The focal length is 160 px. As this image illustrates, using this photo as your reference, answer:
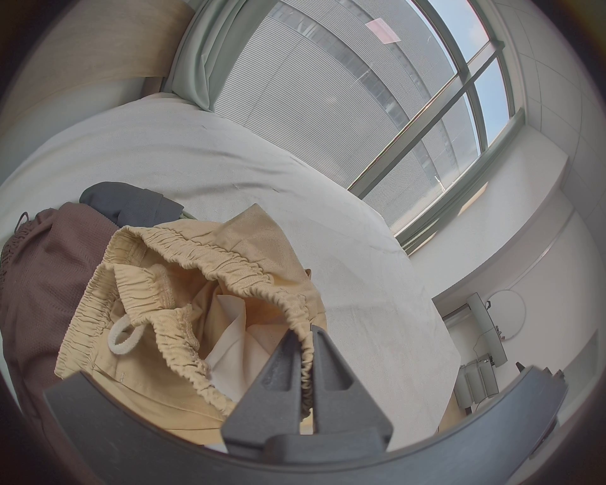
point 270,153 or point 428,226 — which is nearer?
point 270,153

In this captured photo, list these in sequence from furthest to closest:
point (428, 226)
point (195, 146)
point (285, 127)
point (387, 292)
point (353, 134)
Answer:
point (428, 226) → point (353, 134) → point (285, 127) → point (387, 292) → point (195, 146)

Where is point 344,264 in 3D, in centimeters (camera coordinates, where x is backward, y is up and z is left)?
(-46.9, -6.2, -12.4)

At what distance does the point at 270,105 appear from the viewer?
843mm

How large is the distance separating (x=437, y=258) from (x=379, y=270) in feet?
5.567

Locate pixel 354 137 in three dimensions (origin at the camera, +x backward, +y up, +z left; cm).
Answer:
(-111.5, 82.1, -40.7)

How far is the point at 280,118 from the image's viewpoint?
3.013ft

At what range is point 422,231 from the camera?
5.696 feet

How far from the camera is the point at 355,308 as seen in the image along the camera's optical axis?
0.368m

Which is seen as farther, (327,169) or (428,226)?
(428,226)

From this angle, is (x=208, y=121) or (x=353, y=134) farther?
(x=353, y=134)

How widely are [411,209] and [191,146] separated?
2.067 m

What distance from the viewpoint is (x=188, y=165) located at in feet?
1.025

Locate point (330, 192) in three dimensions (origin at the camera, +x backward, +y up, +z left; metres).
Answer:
(-0.916, 0.293, -0.164)

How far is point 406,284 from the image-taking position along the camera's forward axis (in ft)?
2.396

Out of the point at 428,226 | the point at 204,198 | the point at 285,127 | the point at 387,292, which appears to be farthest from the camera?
the point at 428,226

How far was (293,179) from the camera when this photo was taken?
2.184 feet

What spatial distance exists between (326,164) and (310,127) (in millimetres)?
329

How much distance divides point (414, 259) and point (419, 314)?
1597mm

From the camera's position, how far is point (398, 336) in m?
0.401

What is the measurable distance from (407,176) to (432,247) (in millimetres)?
1007

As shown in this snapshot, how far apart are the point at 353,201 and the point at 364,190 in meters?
0.322

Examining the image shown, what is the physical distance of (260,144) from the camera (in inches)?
28.87
